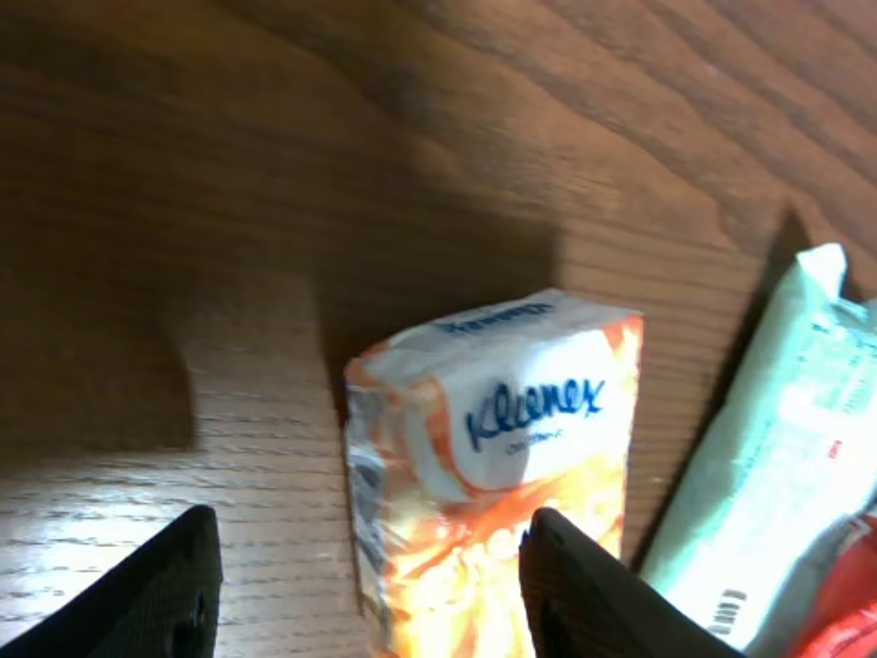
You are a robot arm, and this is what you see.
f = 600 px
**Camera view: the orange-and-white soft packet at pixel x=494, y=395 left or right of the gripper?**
right

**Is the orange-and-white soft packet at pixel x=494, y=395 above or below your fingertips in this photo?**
above

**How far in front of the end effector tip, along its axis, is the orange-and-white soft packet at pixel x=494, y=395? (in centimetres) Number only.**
1.1

